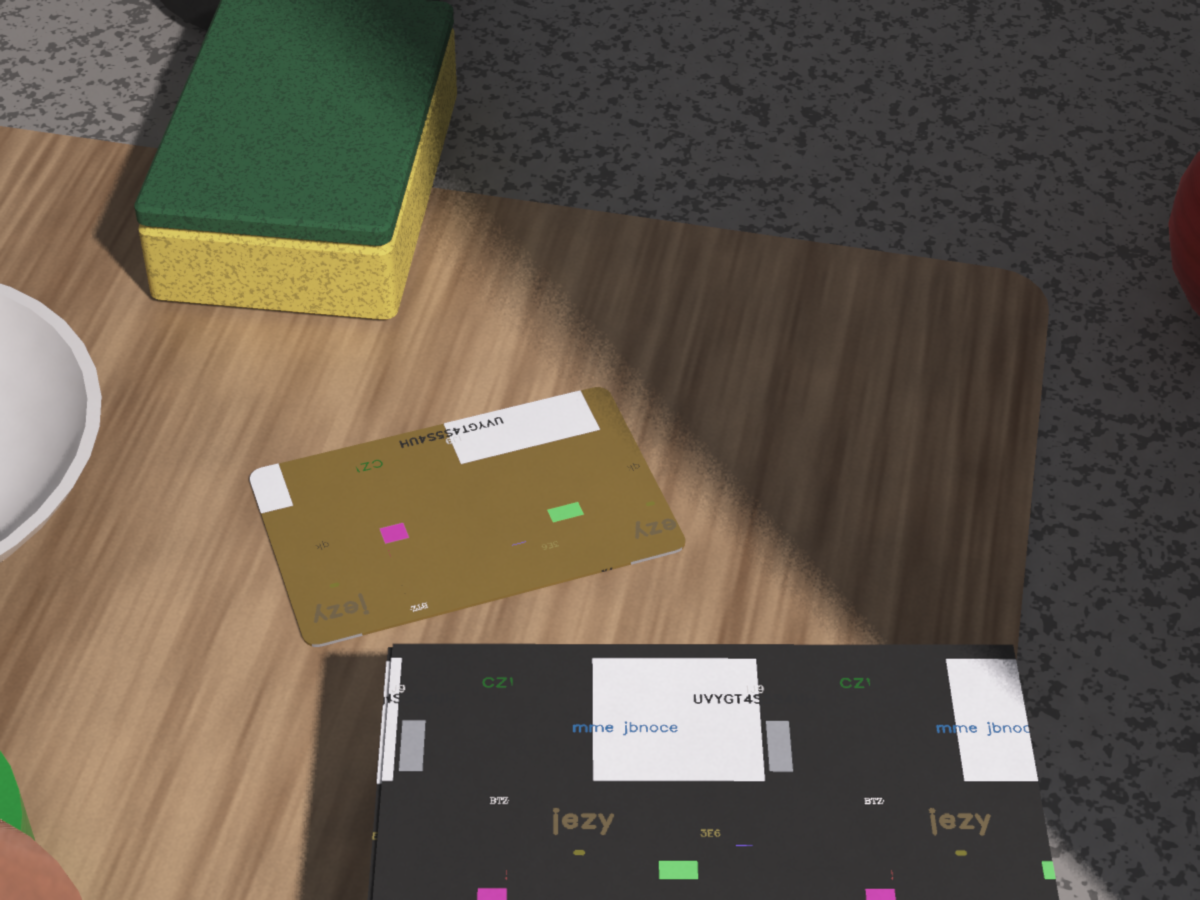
(1) How much distance separates the camera from the sponge at x=301, y=156? Answer in a sentence.
Solution: By my estimate, the sponge at x=301, y=156 is 514 millimetres from the camera.
(2) Quick sanity check: the card at x=461, y=515 more than 1200 millimetres out from the camera?
Solution: no
(3) How far is it from the sponge at x=301, y=156 over to point x=330, y=569? Answer in a sentence.
Solution: The direct distance between the sponge at x=301, y=156 and point x=330, y=569 works out to 111 millimetres.
(4) does point x=229, y=601 exceed 300 millimetres in distance from the camera
Solution: yes
(5) Tell me the distance from the viewpoint to point x=754, y=689. Tell me briefly.
Solution: Point x=754, y=689 appears at a camera distance of 404 millimetres.
